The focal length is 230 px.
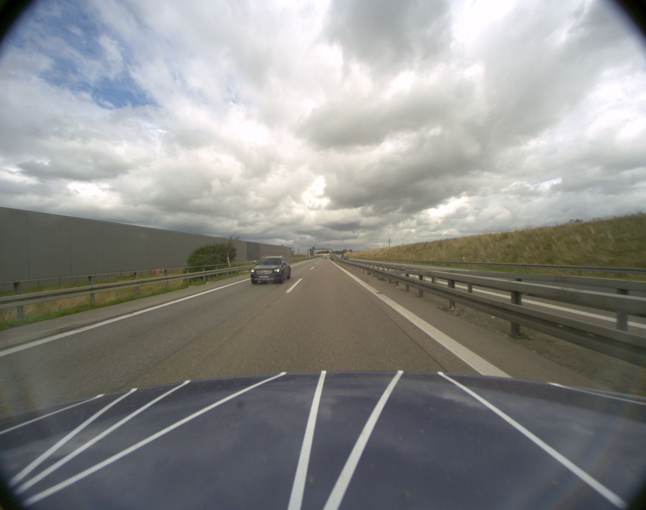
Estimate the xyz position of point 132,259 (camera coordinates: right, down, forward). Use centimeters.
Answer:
(-5874, 48, 6963)

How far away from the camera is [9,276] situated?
43.1m

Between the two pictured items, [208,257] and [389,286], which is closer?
[389,286]

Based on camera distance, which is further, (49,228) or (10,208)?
(49,228)

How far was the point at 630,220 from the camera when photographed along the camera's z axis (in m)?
22.9

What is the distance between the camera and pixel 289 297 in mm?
9360

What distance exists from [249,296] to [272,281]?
3.02 meters

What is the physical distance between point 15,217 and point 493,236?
90102 mm

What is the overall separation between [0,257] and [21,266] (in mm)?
3277

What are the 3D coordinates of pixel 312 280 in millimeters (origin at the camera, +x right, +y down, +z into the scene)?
(-813, 1574, 15551)

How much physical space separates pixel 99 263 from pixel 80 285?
34.8m

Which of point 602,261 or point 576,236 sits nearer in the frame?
point 602,261

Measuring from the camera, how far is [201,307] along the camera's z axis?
25.9ft

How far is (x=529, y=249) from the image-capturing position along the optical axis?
29.0m

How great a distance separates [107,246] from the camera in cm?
6163

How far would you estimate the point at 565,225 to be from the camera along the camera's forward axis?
96.6 feet

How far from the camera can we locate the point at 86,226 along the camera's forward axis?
56.6 metres

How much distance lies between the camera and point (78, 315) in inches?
291

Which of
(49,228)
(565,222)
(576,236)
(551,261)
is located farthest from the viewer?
(49,228)

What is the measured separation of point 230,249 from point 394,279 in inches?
887

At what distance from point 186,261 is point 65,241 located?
51.3 meters

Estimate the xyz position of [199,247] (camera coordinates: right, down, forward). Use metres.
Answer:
(-14.49, -1.18, 26.22)

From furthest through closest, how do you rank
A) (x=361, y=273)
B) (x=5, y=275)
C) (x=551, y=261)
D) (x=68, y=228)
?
(x=68, y=228) > (x=5, y=275) > (x=551, y=261) > (x=361, y=273)
